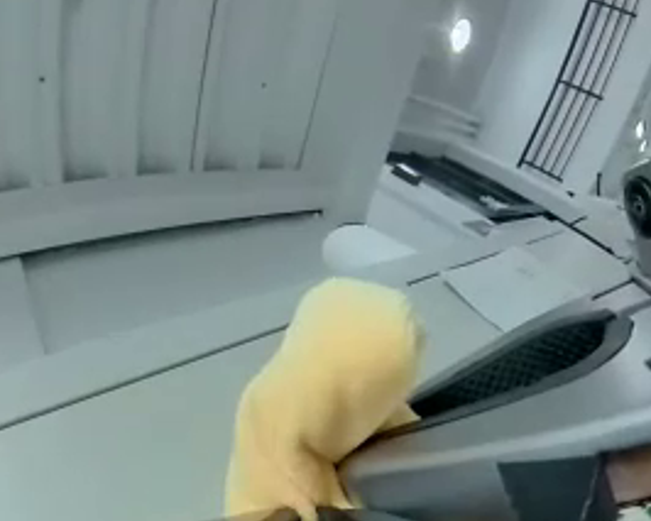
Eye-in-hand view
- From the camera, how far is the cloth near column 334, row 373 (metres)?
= 0.100
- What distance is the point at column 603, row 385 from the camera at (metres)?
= 0.075
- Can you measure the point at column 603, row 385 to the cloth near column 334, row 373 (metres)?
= 0.070
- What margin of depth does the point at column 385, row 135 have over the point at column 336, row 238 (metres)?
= 1.134
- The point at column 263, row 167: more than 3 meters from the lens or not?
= No
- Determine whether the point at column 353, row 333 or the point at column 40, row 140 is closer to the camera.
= point at column 353, row 333
